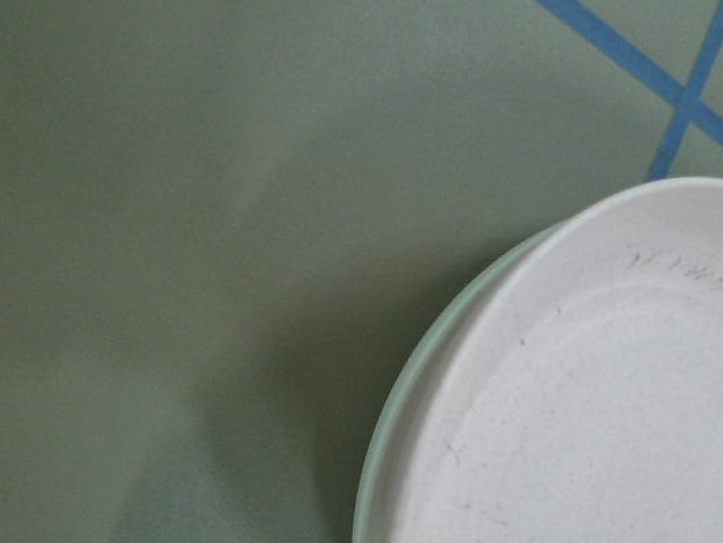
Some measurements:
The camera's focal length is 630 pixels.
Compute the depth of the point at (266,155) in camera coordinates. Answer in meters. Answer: 0.192
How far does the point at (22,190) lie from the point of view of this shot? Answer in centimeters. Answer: 16.7
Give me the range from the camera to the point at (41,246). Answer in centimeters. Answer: 17.1
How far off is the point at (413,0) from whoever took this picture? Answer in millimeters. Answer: 205
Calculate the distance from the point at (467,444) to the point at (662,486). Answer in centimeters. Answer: 8.4
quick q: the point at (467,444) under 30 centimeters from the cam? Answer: Yes.
